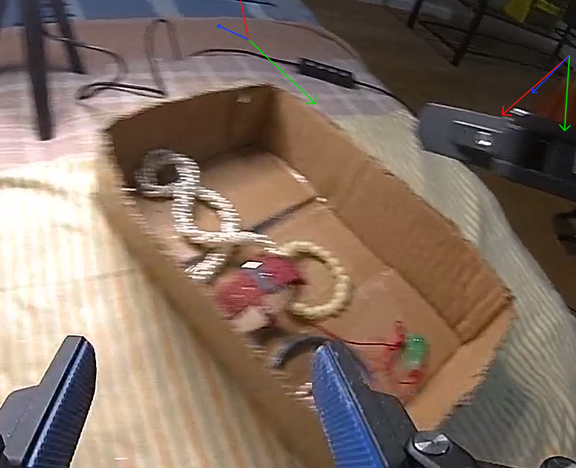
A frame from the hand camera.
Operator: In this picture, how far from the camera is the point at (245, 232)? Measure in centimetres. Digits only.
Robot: 32
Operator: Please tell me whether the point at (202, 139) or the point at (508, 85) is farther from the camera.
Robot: point at (508, 85)
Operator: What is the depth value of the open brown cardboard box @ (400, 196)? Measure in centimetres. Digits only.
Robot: 34
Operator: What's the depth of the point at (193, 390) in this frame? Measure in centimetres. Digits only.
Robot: 25
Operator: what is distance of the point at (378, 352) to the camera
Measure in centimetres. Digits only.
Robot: 30
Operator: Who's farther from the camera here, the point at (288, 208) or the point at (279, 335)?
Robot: point at (288, 208)
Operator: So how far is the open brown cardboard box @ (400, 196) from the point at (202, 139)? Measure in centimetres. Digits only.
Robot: 16
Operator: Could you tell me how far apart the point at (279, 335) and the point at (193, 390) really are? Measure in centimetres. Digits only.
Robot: 7
